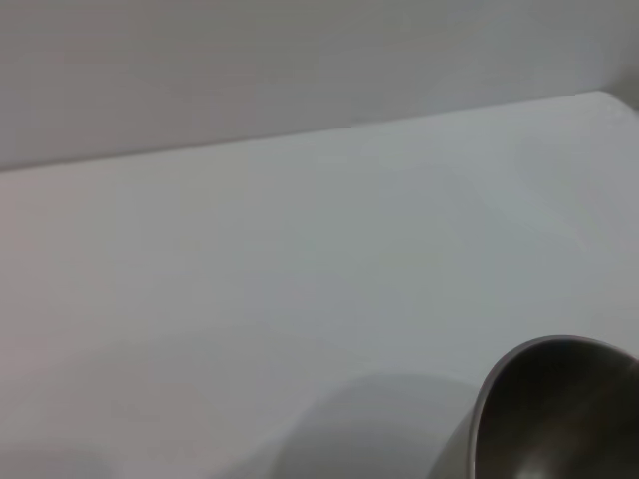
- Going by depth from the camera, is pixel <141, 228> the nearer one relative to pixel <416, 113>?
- yes
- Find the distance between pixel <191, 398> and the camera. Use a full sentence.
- In this image, the depth of pixel <191, 398> is roughly 14.1 in.
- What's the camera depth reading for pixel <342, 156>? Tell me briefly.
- Looking through the camera, pixel <342, 156> is about 20.9 in away.
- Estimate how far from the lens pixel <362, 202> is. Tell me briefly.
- Judging by eye, pixel <362, 202> is 19.5 in from the camera.
